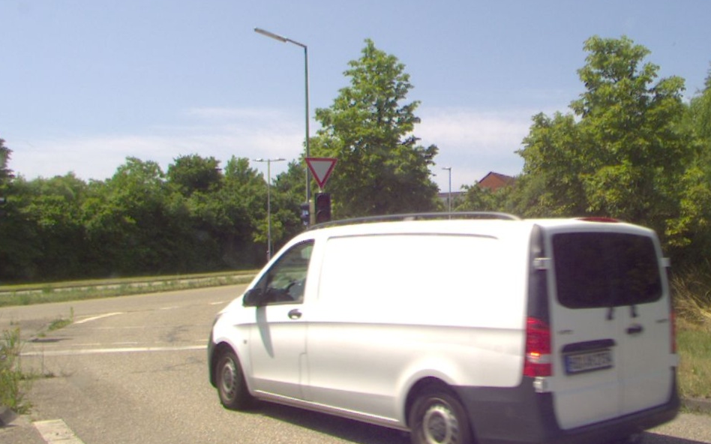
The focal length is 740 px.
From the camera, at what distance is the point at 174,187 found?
73094mm

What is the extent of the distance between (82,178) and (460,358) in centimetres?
8014

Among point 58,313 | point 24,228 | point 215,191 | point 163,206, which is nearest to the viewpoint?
point 58,313

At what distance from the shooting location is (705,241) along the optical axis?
15.9m

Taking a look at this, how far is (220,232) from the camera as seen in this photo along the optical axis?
8195 cm

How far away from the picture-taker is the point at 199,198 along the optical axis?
245ft

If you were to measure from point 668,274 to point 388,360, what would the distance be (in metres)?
2.19

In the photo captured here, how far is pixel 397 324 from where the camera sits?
220 inches

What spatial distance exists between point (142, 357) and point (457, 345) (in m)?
8.91

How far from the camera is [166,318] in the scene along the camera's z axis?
2201cm

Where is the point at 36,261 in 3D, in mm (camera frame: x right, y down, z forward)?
(-24685, 3079, 61252)

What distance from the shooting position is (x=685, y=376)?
5.19m

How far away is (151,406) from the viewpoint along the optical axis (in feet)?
26.3

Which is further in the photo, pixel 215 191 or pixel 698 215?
pixel 215 191

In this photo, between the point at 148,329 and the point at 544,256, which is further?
the point at 148,329

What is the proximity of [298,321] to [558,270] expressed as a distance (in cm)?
282

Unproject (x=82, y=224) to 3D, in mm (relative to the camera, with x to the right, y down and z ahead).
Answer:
(-21718, 337, 62868)

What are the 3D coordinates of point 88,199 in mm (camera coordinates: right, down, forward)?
(-22135, -1736, 65508)

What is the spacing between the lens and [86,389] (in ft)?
30.6

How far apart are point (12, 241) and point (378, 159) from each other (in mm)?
39306

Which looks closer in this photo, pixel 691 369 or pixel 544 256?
pixel 544 256

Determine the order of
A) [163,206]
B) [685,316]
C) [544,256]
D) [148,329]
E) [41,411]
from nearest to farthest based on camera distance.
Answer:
[544,256] < [685,316] < [41,411] < [148,329] < [163,206]

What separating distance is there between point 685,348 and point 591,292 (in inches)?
50.9
